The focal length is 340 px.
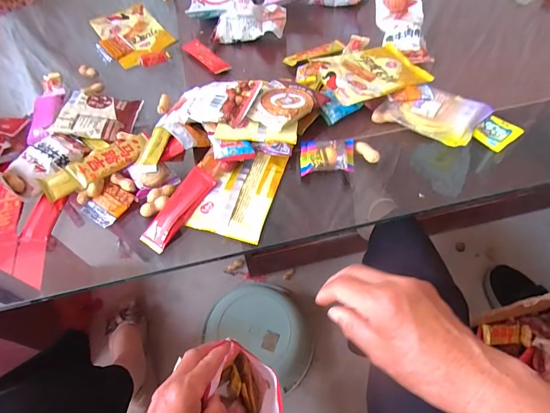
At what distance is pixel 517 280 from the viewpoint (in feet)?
2.405

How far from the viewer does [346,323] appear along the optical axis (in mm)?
281

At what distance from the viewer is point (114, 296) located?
862 mm

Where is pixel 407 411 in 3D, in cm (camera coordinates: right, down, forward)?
(13.5, 20.7, 34.1)

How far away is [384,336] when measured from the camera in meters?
0.244

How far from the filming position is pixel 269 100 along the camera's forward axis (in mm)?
430

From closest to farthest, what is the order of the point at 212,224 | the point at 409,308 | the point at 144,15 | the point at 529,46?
the point at 409,308, the point at 212,224, the point at 144,15, the point at 529,46

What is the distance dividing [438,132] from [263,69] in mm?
308

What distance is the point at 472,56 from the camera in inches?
45.57

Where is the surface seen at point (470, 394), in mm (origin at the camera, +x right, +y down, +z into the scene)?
(124, 119, 213)

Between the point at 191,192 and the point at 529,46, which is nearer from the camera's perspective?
the point at 191,192

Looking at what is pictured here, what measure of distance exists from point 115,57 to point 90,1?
40.3 cm

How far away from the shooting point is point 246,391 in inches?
18.09

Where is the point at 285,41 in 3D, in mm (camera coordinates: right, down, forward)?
(20, -299, 611)

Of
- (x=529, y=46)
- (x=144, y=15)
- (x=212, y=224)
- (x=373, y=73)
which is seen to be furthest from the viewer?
(x=529, y=46)

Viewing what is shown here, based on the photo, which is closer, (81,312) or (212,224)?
(212,224)

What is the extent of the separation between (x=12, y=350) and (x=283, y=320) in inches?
17.89

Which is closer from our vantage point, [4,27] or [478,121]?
[478,121]

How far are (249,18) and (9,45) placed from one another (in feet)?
2.261

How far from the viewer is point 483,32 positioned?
1.102m

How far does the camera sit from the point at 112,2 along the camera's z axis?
80.2 cm

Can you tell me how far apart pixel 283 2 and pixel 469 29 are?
824 mm

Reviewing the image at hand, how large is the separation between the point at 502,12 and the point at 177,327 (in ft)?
4.361
